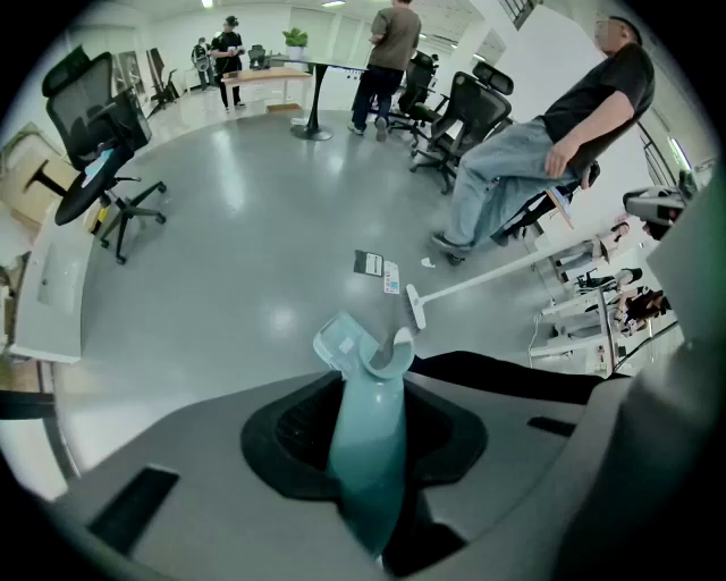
From the viewpoint, the surface at (453, 303) is farther than the surface at (279, 247) by approximately 20.2 cm.
The camera's distance to the surface at (245, 342) comes out to 68.3 cm.
The camera is separated from the surface at (318, 180) by 114.4 cm.
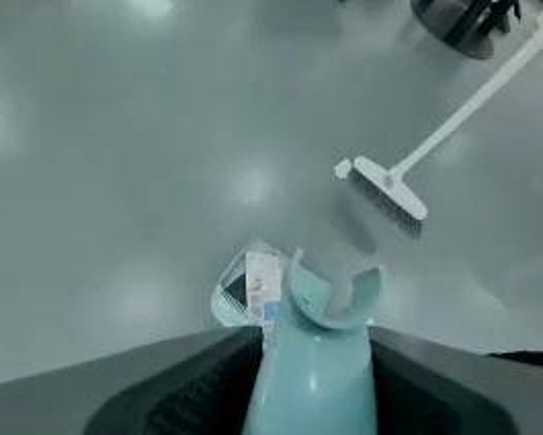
From the viewpoint, the surface at (535, 165) is farther than the surface at (177, 159) by approximately 27.0 cm.
The camera's distance to the surface at (242, 46) comes out to 108.3 cm.
The camera is separated from the surface at (183, 273) by 79.1 cm.
